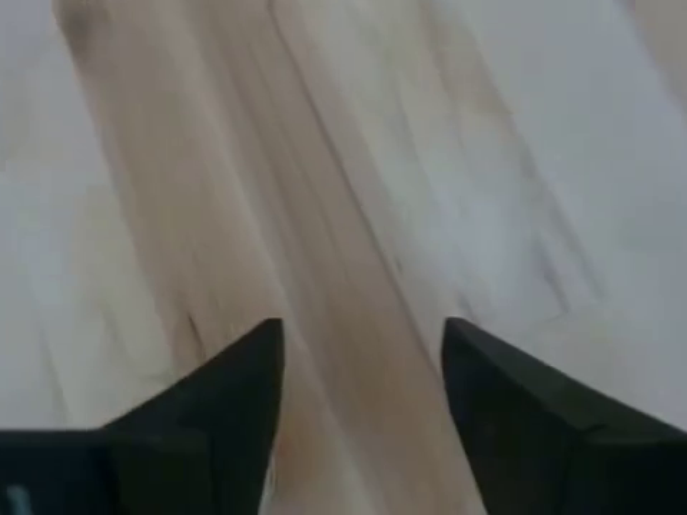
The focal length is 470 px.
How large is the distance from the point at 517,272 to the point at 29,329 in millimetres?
177

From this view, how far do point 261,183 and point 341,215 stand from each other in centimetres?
3.1

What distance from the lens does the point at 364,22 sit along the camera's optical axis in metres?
0.169

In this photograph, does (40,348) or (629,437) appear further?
(40,348)

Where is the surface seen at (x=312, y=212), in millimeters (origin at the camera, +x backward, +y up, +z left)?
(-162, 16, 11)

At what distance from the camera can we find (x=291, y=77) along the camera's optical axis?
0.170 meters

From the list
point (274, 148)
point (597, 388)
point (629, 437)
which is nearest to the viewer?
point (629, 437)

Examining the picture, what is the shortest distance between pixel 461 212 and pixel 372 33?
0.072 meters

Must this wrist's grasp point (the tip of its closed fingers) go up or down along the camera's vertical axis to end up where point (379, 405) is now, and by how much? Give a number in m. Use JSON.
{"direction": "down", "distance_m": 0.028}

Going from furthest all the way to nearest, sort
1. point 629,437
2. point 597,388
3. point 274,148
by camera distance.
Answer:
point 274,148 > point 597,388 > point 629,437

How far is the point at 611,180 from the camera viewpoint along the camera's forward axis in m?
0.150

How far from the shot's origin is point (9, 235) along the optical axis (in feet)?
0.584

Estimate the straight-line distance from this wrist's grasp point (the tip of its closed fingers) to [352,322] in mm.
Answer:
46

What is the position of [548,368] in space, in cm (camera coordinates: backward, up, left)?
(-8.1, -1.9, -3.5)

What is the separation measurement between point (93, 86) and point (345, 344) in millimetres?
142

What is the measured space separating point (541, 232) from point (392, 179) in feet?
0.165

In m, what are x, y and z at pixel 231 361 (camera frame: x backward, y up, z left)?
(-0.082, -0.018, 0.020)

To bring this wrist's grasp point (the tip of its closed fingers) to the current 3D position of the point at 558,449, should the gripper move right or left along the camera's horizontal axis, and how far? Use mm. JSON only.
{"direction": "right", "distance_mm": 23}

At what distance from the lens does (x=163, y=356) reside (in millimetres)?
162

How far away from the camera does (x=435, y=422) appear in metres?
0.147

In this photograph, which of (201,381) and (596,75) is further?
(596,75)

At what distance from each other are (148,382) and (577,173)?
0.525 feet

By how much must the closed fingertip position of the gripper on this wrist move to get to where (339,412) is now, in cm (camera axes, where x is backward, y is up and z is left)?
(-4.2, -3.1, 0.7)

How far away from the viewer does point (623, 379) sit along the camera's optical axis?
0.141 meters

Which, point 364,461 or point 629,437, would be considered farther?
point 364,461

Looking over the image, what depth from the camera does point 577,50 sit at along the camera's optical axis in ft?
0.514

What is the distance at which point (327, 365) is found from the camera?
0.506ft
